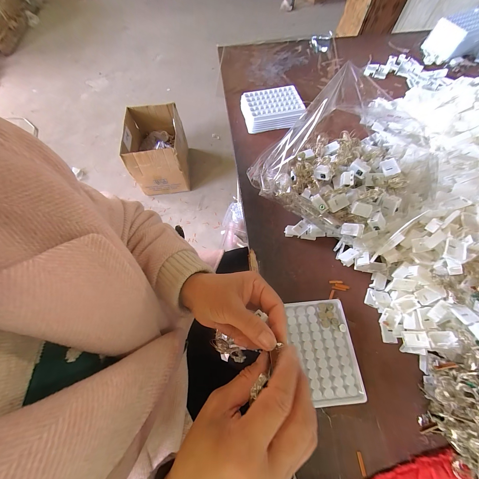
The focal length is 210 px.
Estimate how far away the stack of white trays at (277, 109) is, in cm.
47.8
